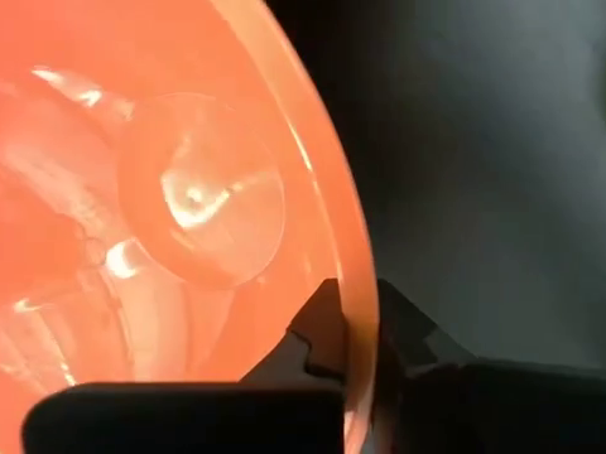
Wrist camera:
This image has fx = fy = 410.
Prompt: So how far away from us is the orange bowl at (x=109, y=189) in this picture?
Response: Approximately 16.7 cm

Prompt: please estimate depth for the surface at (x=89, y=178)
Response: Approximately 16.7 cm

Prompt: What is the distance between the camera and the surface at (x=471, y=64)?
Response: Approximately 20.8 cm

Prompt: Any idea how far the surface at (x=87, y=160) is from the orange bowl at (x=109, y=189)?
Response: Approximately 1.4 cm

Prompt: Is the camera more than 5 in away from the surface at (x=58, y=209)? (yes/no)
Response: Yes

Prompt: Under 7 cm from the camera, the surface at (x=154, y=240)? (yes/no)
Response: No

